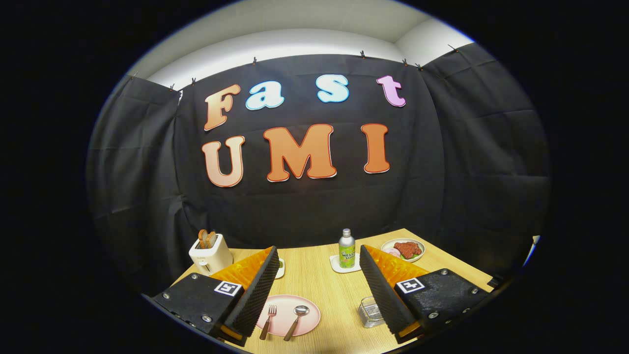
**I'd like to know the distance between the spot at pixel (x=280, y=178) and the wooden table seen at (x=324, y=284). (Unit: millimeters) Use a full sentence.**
The spot at pixel (x=280, y=178) and the wooden table seen at (x=324, y=284) sit about 581mm from each other.

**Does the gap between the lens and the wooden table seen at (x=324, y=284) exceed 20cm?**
yes

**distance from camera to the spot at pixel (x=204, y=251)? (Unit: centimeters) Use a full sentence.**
The spot at pixel (x=204, y=251) appears at a camera distance of 40cm.

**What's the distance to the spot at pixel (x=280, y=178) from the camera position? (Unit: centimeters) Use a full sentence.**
In this image, the depth of the spot at pixel (x=280, y=178) is roughly 78cm.

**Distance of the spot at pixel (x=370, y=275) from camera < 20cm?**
yes

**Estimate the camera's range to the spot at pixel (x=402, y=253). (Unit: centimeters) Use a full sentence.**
Measured from the camera, the spot at pixel (x=402, y=253) is 52cm away.

